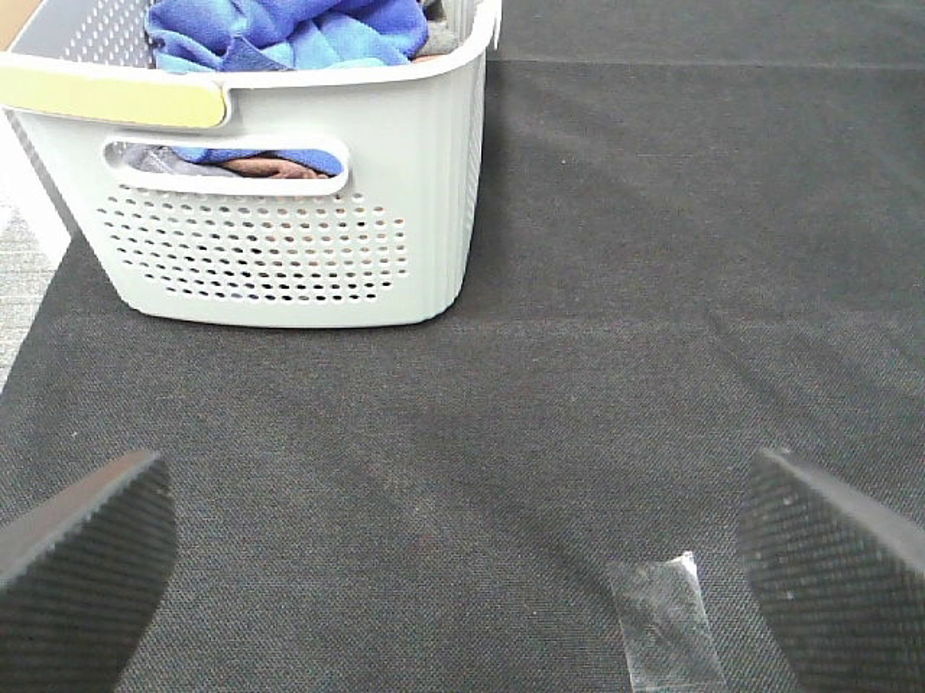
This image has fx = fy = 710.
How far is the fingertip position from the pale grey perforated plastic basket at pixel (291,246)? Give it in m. 0.304 meters
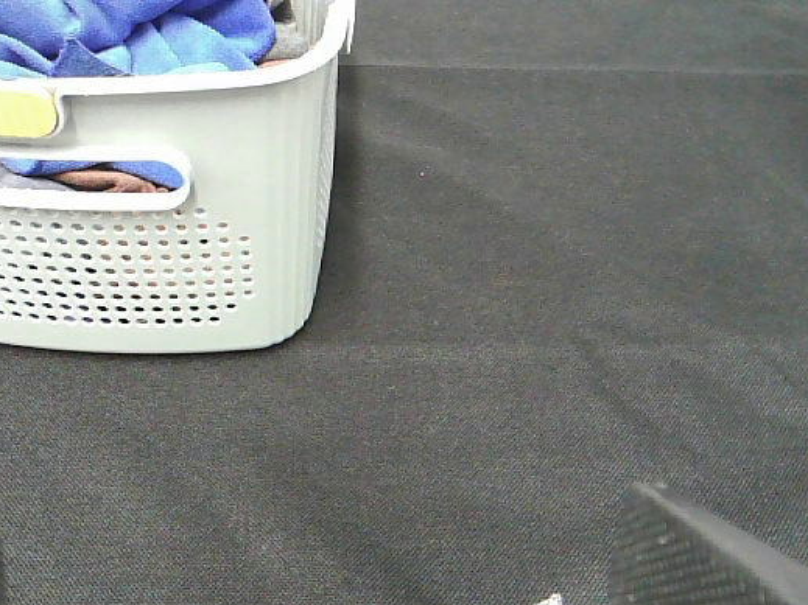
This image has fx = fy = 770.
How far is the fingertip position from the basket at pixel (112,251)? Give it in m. 0.300 meters
